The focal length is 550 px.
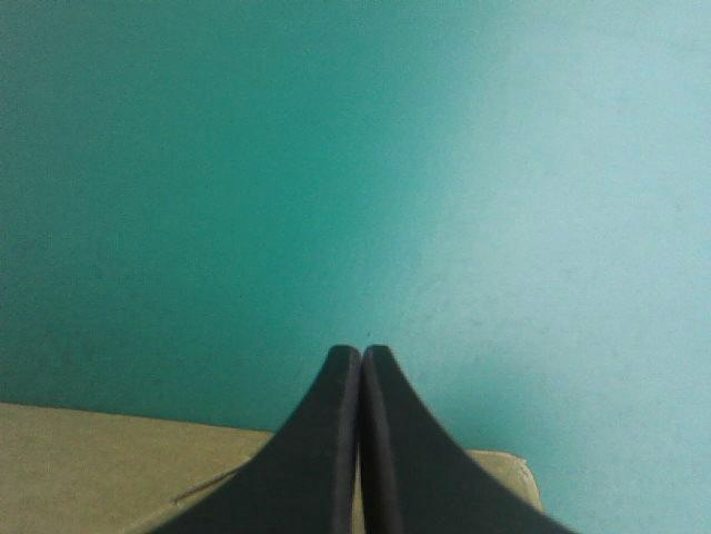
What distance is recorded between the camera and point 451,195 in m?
0.29

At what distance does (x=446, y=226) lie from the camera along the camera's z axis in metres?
0.29

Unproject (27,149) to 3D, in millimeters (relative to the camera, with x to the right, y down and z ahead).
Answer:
(-215, -60, 364)

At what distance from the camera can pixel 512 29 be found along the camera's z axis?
303 mm

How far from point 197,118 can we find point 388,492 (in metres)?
0.31

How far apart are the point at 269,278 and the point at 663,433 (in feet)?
0.66

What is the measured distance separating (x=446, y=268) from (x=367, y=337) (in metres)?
0.05

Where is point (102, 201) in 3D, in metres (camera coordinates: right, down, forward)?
(-0.155, -0.024, 0.340)

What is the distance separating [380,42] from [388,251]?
12.5 centimetres

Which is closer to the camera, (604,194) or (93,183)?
(604,194)

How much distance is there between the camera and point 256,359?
29.3 centimetres

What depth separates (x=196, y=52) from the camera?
13.76 inches

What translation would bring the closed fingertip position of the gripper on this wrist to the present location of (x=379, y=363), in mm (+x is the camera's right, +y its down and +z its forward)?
(4, -8, -14)

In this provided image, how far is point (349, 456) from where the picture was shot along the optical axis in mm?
79

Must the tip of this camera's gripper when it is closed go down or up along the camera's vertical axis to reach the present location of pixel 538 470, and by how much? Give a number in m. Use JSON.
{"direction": "down", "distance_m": 0.071}

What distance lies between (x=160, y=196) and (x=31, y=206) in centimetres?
9.2

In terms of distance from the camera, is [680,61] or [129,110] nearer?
[680,61]

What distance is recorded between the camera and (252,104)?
1.085 feet

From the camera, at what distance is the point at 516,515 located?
0.06 meters

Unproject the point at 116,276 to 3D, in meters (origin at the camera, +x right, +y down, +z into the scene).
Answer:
(-0.140, 0.021, 0.325)

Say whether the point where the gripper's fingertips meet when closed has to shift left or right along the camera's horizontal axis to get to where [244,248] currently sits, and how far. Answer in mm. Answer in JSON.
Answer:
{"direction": "left", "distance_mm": 63}

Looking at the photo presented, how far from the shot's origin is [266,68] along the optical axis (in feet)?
1.10

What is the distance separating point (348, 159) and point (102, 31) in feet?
0.66

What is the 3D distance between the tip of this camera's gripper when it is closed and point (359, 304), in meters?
0.17
